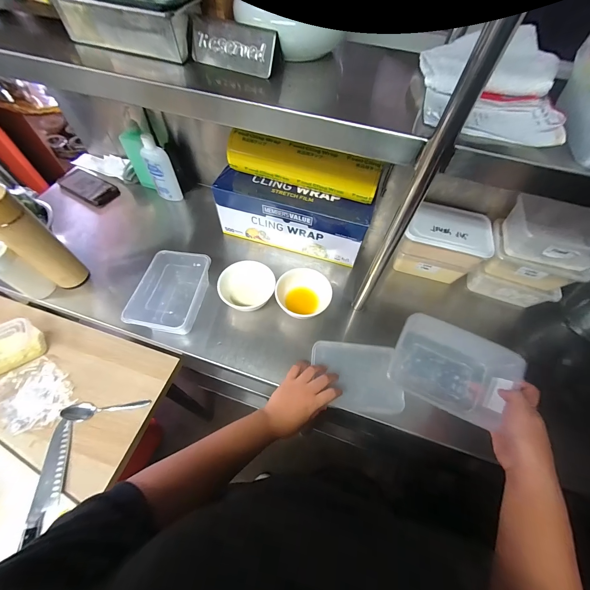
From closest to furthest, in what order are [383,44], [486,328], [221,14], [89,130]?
[221,14]
[383,44]
[486,328]
[89,130]

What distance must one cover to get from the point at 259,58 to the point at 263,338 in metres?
0.448

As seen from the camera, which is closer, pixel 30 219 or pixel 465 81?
pixel 465 81

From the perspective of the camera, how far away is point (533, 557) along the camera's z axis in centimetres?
28.5

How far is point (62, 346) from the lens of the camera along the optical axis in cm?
69.5

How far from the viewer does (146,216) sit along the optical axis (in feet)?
2.686

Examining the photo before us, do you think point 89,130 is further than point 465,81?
Yes

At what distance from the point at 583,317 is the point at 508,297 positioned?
156 millimetres

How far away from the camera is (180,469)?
1.170ft

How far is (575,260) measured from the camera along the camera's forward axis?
20.28 inches

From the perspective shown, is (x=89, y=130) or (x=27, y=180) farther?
(x=27, y=180)

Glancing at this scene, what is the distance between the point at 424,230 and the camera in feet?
1.879

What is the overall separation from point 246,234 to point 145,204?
36.7cm

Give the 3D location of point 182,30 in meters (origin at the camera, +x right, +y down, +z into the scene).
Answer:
(-0.147, -0.345, 0.353)

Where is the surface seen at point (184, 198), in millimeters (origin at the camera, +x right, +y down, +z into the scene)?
(-318, -277, 779)

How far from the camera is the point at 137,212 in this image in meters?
0.803

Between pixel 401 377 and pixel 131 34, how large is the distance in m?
0.636

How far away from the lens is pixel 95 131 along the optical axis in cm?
85.5

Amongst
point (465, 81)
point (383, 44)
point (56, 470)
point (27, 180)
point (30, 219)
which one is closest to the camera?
point (465, 81)

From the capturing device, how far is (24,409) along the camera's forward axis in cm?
61.4

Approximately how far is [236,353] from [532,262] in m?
0.603

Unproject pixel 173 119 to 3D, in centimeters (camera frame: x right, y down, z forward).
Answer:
(-30.9, -44.5, 68.7)

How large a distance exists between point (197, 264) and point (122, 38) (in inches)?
13.71
